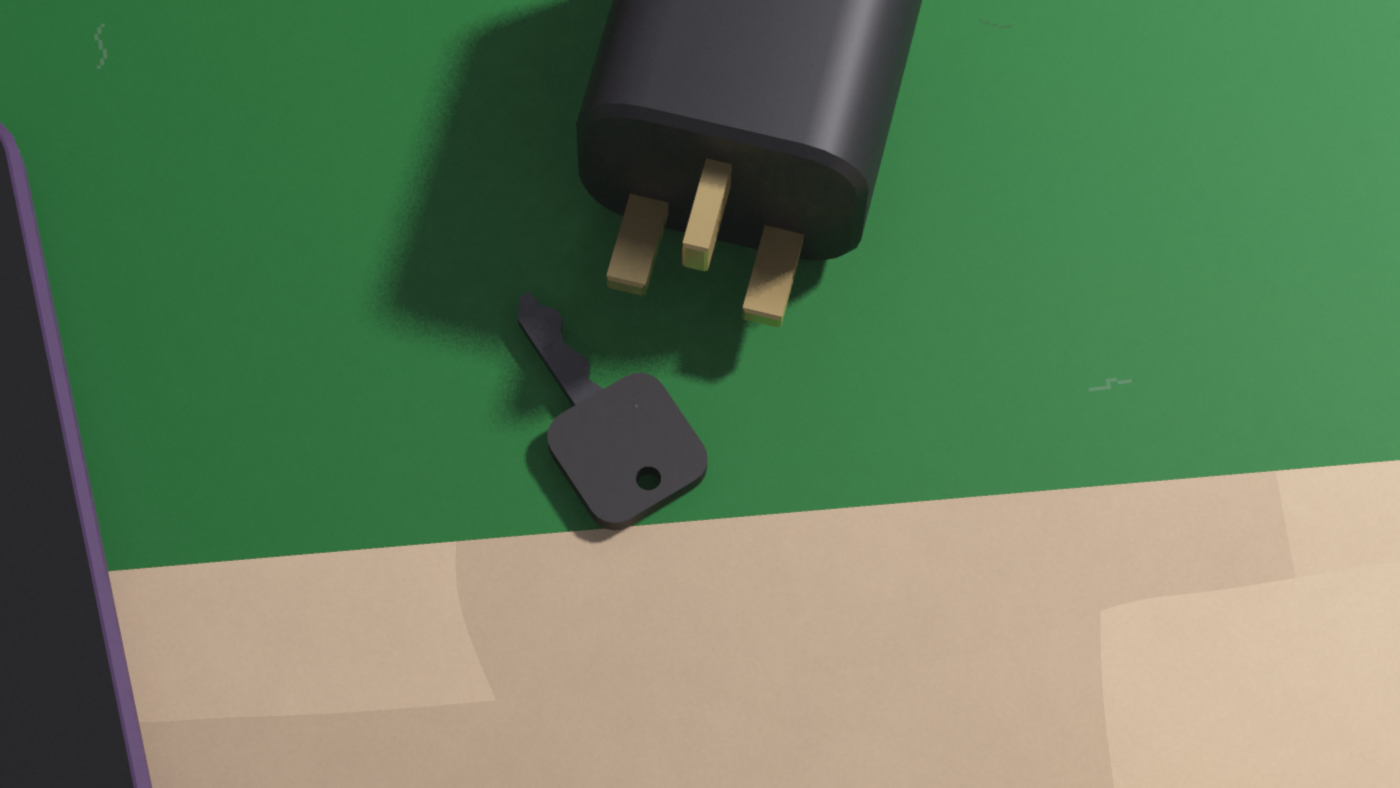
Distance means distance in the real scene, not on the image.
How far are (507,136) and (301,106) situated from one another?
3.4 centimetres

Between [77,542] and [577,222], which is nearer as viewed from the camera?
[77,542]

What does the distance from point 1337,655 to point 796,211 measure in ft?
0.354

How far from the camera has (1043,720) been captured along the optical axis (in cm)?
47.3

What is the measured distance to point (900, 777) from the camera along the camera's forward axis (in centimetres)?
47.0

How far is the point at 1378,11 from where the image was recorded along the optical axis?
1.706ft

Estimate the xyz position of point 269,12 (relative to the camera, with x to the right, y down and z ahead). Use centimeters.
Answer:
(-7.2, -6.4, 51.7)

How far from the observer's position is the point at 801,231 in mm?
490

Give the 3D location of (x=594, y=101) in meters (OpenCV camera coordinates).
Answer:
(-0.016, -0.044, 0.471)

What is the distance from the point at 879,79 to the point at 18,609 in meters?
0.153

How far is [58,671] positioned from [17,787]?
0.018 metres

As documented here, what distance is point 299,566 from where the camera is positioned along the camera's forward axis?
0.481m

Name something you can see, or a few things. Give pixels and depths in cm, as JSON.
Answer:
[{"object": "key", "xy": [613, 431], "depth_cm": 48.6}]

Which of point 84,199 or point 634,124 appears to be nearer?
point 634,124

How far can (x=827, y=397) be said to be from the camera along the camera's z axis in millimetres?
493

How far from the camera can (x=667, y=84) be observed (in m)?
0.468

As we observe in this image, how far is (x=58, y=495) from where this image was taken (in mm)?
476
